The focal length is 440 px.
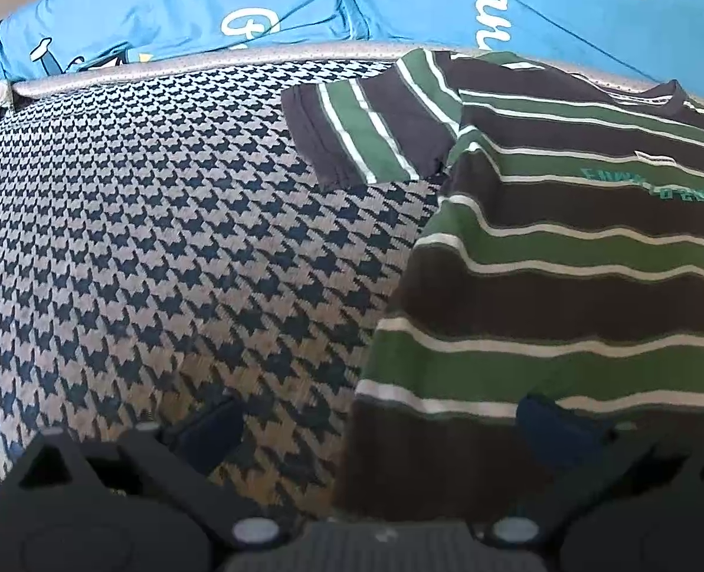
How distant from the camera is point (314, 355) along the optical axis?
19.3 centimetres

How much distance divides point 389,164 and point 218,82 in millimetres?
259

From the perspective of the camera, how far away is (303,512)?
14.4 centimetres

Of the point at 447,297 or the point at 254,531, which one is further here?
the point at 447,297

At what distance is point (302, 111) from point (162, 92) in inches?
8.52

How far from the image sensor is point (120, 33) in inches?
19.27

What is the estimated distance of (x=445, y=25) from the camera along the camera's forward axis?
1.369ft

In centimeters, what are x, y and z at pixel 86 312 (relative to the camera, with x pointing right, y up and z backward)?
(-15.5, -1.4, -22.2)

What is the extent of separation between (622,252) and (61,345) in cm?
32.0

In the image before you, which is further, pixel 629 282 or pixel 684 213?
pixel 684 213

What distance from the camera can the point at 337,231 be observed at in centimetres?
25.1

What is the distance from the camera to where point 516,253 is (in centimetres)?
22.2

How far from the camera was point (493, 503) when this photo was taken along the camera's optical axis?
133 millimetres

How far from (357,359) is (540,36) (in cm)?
42.4

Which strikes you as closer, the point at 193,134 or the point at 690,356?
the point at 690,356

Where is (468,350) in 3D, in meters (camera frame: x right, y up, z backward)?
(0.049, -0.027, -0.181)

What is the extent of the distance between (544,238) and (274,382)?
0.16 m

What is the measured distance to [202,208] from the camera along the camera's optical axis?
281 mm

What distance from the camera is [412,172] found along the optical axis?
28.2cm

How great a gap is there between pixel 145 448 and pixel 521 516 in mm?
74

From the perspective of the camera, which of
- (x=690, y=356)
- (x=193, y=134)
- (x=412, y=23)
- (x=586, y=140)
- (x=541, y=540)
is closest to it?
(x=541, y=540)

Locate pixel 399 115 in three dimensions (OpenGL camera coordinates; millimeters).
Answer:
(36, 133, -324)

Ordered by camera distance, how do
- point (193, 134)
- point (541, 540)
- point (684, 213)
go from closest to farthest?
point (541, 540) < point (684, 213) < point (193, 134)
